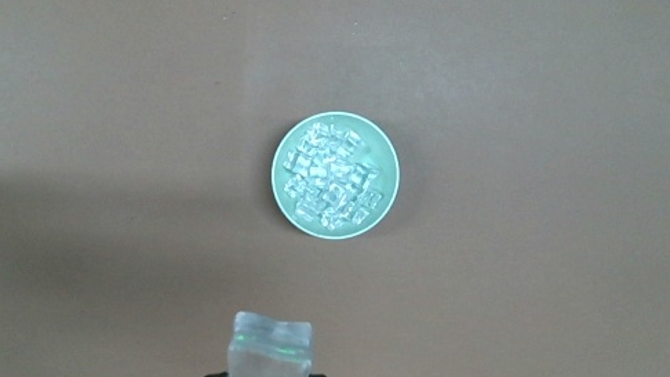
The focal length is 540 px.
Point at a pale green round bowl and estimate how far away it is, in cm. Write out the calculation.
Location: (377, 152)
Endpoints: (272, 176), (399, 176)
Span in the image = 399 - 272 = 127 px
True span ≈ 13.6 cm
Depth = focal length × true span / span in the image = 540 × 13.6 / 127 = 57.8 cm
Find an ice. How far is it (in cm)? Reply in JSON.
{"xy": [270, 351], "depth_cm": 15.7}
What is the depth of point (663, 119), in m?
0.600
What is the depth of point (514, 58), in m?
0.590
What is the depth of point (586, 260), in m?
0.628
